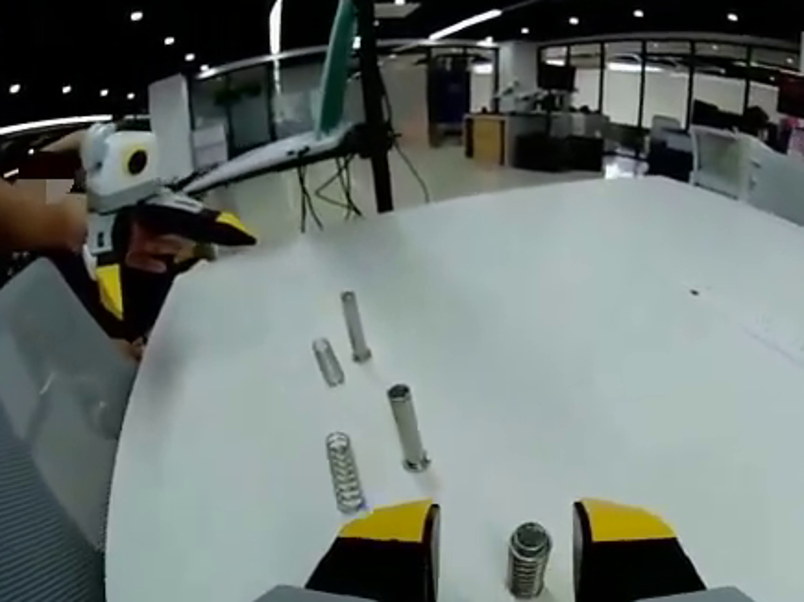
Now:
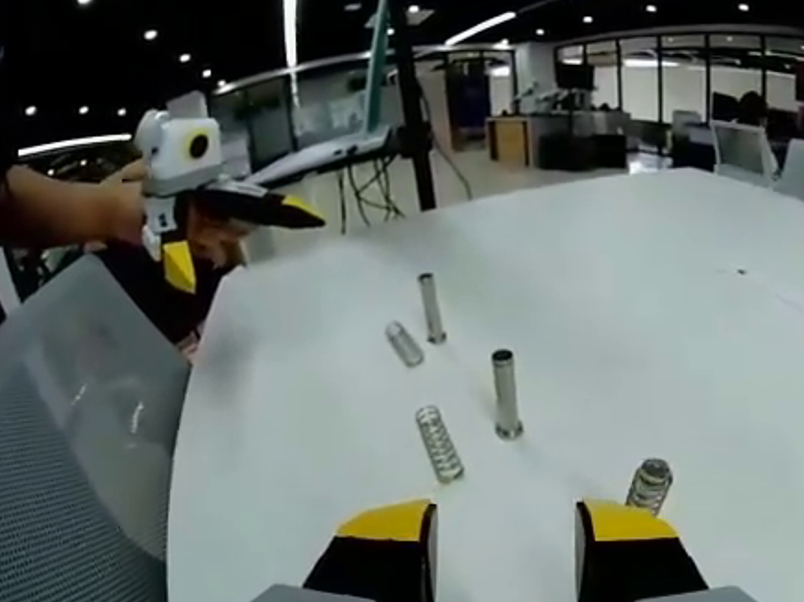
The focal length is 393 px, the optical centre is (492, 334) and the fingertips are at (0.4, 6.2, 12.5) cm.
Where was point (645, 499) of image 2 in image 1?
[521, 563]
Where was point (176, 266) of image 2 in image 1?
[107, 292]
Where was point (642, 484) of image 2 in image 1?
[516, 551]
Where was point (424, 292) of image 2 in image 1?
[346, 310]
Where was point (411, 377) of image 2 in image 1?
[331, 397]
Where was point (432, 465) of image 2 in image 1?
[336, 494]
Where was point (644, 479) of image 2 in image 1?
[516, 546]
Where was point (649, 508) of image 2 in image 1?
[533, 568]
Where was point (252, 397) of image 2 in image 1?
[185, 408]
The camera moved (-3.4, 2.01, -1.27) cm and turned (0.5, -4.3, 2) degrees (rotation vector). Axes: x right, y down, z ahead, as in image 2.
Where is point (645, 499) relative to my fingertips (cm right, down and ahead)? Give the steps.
Match in image 1: (521, 563)
Lens distortion: too large to triangulate
Depth by eye ≈ 13.8 cm
Right of the camera ≈ 6.1 cm
Down from the camera ≈ 6.6 cm
Offset = (right, down, depth) − fingertips = (6.1, 6.6, 13.8) − (0.4, 6.2, 12.5) = (5.7, 0.4, 1.3) cm
Is that point where the fingertips would close? no
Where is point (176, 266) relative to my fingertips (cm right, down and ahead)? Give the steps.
Match in image 1: (107, 292)
Lens distortion: too large to triangulate
Depth by eye ≈ 18.5 cm
Right of the camera ≈ -19.8 cm
Down from the camera ≈ -4.2 cm
Offset = (right, down, depth) − fingertips = (-19.8, -4.2, 18.5) − (0.4, 6.2, 12.5) = (-20.2, -10.4, 6.0) cm
Is that point where the fingertips would close? no
